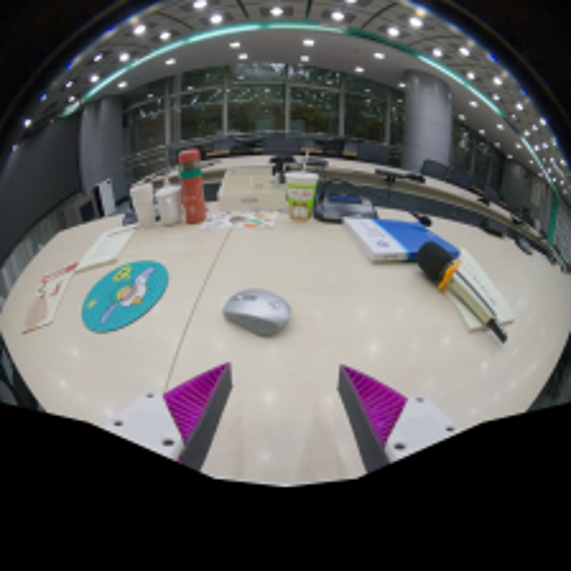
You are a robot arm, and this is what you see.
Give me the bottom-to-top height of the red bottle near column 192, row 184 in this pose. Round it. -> Around 21 cm.
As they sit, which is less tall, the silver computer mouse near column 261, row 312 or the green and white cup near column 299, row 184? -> The silver computer mouse.
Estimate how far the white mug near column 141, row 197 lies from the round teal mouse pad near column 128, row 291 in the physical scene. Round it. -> Around 36 cm.
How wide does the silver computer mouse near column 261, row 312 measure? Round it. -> Around 6 cm.
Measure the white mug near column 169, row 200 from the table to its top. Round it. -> Around 11 cm.
